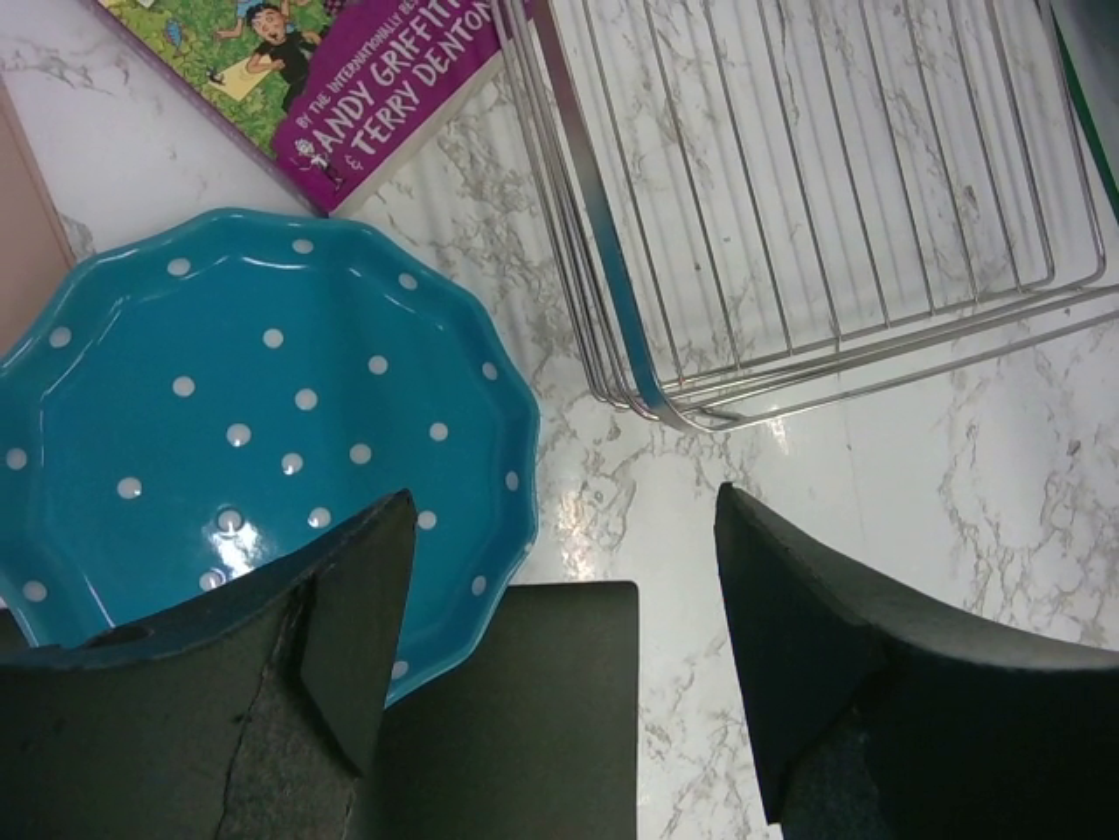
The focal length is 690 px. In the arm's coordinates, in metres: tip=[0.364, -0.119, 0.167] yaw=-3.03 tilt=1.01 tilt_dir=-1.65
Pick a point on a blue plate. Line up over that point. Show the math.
Blue plate: pixel (231, 380)
Spot straight below the gripper: (467, 500)
Gap right in the image ≈ -0.092 m
Gap up in the image ≈ 0.048 m
Image right, in the arm's axes = (cos(yaw), sin(yaw)) = (cos(-3.03), sin(-3.03)) = (-0.994, -0.111)
Image up, in the arm's axes = (-sin(yaw), cos(yaw)) = (0.111, -0.994)
Move = gap right × image right + gap up × image up = -0.092 × (-0.994, -0.111) + 0.048 × (0.111, -0.994) = (0.097, -0.037) m
Target = tip + move = (0.364, -0.119) + (0.097, -0.037) = (0.461, -0.156) m
Length of the move = √(0.097² + (-0.037)²) = 0.104 m
Lined up before moving (within 0.02 m)? 0.104 ≥ 0.02, so no
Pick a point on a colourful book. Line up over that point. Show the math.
Colourful book: pixel (333, 88)
Spot straight below the gripper: (467, 500)
Gap right in the image ≈ -0.057 m
Gap up in the image ≈ 0.160 m
Image right, in the arm's axes = (cos(yaw), sin(yaw)) = (cos(-3.03), sin(-3.03)) = (-0.994, -0.111)
Image up, in the arm's axes = (-sin(yaw), cos(yaw)) = (0.111, -0.994)
Move = gap right × image right + gap up × image up = -0.057 × (-0.994, -0.111) + 0.160 × (0.111, -0.994) = (0.074, -0.153) m
Target = tip + move = (0.364, -0.119) + (0.074, -0.153) = (0.438, -0.272) m
Length of the move = √(0.074² + (-0.153)²) = 0.170 m
Lined up before moving (within 0.02 m)? 0.170 ≥ 0.02, so no
